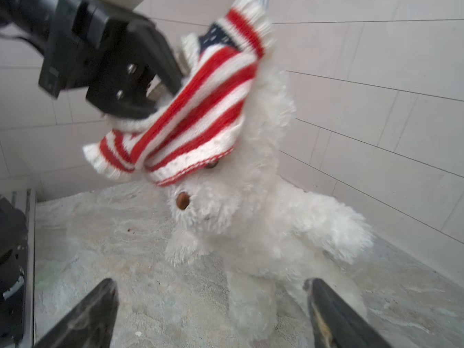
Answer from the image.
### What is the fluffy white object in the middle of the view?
A plush toy animal

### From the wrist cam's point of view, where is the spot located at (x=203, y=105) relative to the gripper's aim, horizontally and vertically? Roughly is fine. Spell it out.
left zero centimetres, up five centimetres

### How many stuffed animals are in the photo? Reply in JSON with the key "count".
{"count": 1}

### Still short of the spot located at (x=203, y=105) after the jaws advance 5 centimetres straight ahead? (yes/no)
yes

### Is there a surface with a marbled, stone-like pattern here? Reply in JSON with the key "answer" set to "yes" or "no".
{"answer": "yes"}

